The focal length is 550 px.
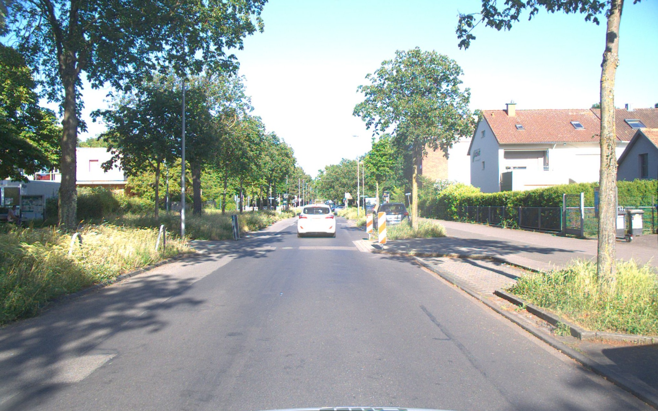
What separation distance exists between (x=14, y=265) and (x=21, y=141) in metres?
20.5

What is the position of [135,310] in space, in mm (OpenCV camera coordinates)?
(-2968, 1540, 8242)

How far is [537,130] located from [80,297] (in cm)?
4262

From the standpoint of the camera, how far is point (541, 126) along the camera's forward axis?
150ft

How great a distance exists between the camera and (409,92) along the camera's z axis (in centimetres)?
2671

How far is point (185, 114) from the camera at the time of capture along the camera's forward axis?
838 inches

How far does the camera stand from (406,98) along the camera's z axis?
80.7ft

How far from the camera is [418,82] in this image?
2564cm

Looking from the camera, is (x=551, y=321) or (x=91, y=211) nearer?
(x=551, y=321)

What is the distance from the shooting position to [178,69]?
57.0 ft

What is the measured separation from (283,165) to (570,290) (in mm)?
58189

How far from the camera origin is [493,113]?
160 feet

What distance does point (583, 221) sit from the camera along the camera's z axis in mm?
22612

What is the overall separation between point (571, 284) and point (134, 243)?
415 inches

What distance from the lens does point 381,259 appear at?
15483mm

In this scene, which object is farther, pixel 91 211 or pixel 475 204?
pixel 91 211

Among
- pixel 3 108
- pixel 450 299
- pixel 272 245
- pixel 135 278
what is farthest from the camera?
pixel 3 108

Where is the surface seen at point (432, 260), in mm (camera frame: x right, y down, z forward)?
(2727, 1540, 15347)

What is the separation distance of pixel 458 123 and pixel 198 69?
35.3ft

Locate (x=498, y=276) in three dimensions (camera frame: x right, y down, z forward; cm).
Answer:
(345, 149, 1163)

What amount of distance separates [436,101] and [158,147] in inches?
452

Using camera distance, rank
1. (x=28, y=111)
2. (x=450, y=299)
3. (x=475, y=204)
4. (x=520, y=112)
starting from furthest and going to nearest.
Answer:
(x=520, y=112) → (x=475, y=204) → (x=28, y=111) → (x=450, y=299)

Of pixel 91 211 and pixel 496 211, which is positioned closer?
pixel 496 211
